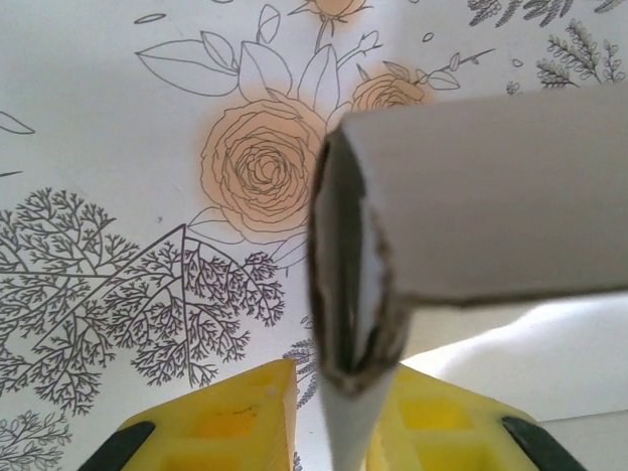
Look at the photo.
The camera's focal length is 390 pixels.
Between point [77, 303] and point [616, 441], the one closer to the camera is point [77, 303].
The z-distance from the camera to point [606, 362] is 13.3 cm.
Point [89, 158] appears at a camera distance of 10.1 cm.
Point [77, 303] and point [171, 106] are 5.8 cm apart.
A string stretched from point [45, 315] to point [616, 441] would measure 19.0 cm.
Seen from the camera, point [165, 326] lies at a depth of 11.1 cm.
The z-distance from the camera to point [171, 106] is 10.5 cm.
